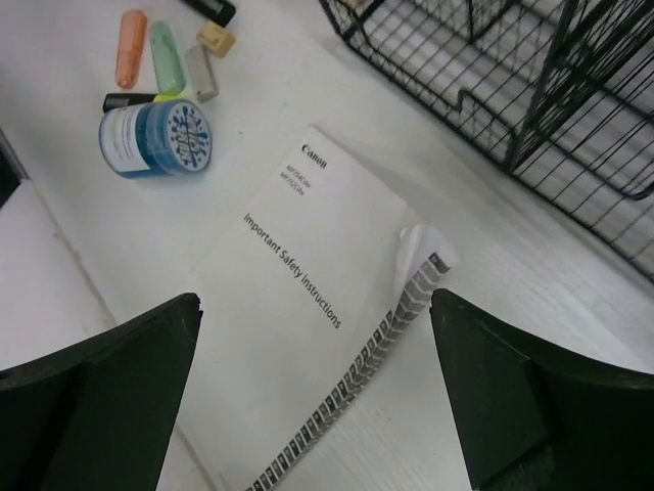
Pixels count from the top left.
* **the booklet at (307, 307) camera depth:** 33 centimeters.
* **measured depth of the spot at (531, 287):** 27 centimeters.
* **depth margin the orange highlighter at (131, 46) over the blue tub at (158, 138):** 9 centimeters.
* **nearer the camera, the spot at (489, 403) or the spot at (358, 422):** The spot at (489, 403).
* **foreground pick, the spot at (493, 397) vs the spot at (382, 404):** The spot at (493, 397).
* **the spot at (529, 383) range from camera:** 8 centimeters.
* **the spot at (614, 260) depth from viewpoint:** 26 centimeters.
